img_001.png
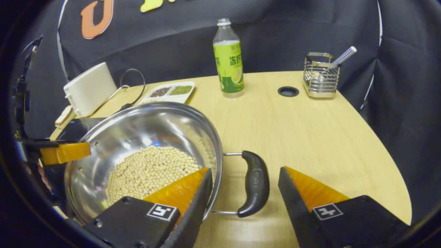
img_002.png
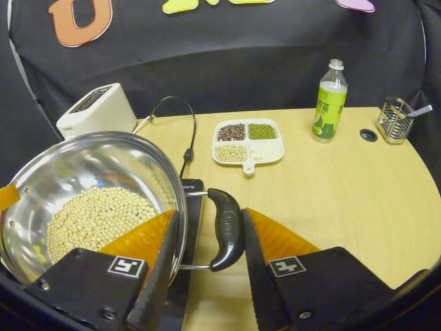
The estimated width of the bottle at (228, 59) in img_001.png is 6.1cm.
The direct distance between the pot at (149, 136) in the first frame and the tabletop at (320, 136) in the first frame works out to 30.1cm.
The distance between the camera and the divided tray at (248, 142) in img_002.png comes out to 42.9cm.
